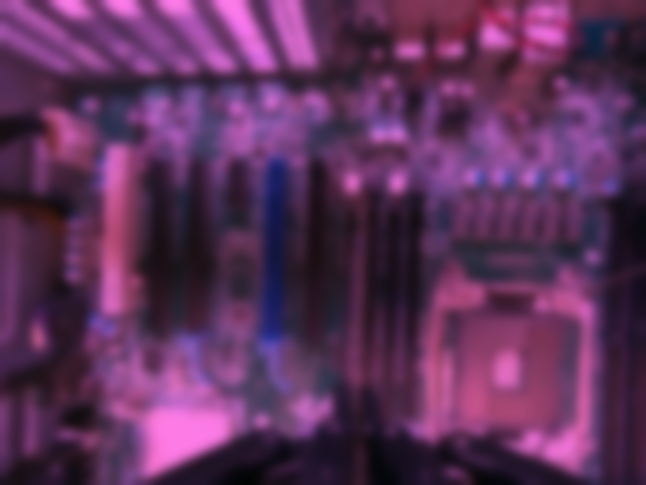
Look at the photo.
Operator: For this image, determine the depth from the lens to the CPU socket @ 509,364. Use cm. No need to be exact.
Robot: 19 centimetres, roughly.
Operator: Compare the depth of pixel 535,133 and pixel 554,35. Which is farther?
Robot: Pixel 535,133 lies farther out.
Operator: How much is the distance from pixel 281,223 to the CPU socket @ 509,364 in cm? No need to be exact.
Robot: 13 centimetres or so.
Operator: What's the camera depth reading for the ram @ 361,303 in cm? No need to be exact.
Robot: That's 20 centimetres.
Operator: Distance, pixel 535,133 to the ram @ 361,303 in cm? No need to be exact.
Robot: ~12 centimetres
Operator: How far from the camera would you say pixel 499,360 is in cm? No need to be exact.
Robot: About 19 centimetres.
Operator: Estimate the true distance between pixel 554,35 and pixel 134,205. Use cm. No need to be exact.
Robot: Just about 21 centimetres.
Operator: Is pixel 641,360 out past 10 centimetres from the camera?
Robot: Yes
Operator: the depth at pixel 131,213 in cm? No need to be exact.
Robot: About 21 centimetres from the camera.
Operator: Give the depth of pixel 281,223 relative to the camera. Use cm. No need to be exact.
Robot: 20 centimetres, roughly.
